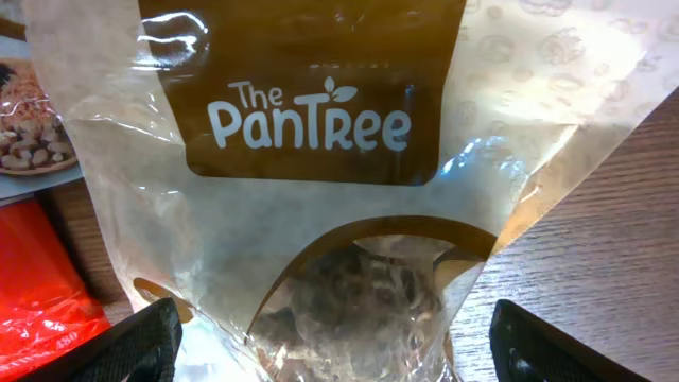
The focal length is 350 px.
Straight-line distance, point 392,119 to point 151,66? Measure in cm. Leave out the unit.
5.9
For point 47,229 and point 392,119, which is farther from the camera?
point 47,229
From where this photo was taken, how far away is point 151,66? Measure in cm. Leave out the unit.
8.2
